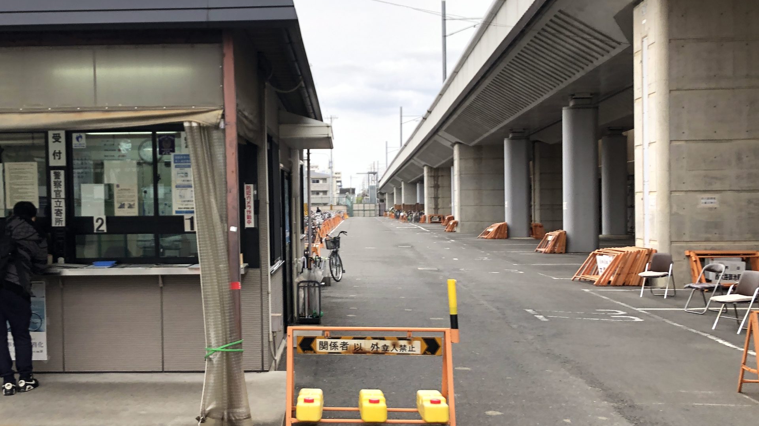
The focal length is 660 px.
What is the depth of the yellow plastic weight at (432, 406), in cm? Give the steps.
Endpoints: (432, 389), (432, 423)
True size: about 28.2 cm
Apparent size = 423 - 389 = 34 px
Depth = focal length * true size / apparent size = 660 * 28.2 / 34 = 547.4 cm
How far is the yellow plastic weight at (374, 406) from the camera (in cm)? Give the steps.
Endpoints: (373, 389), (373, 422)
True size: about 28.2 cm
Apparent size = 422 - 389 = 33 px
Depth = focal length * true size / apparent size = 660 * 28.2 / 33 = 564.0 cm
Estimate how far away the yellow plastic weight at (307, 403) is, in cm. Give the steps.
Endpoints: (309, 388), (309, 421)
True size: about 28.2 cm
Apparent size = 421 - 388 = 33 px
Depth = focal length * true size / apparent size = 660 * 28.2 / 33 = 564.0 cm
